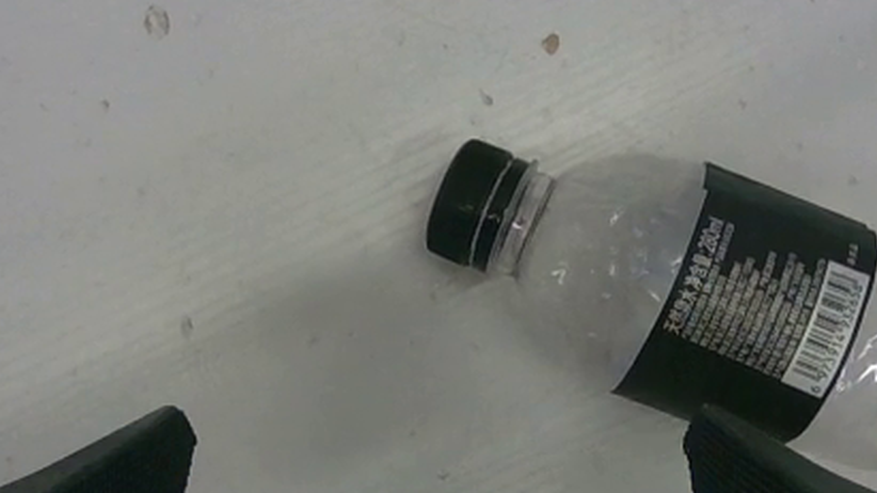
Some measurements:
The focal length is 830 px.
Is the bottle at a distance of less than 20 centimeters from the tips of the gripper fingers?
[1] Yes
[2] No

1

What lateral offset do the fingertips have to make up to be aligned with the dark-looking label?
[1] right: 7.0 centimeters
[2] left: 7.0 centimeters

1

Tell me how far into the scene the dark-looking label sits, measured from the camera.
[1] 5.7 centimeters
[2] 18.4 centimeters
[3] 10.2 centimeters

2

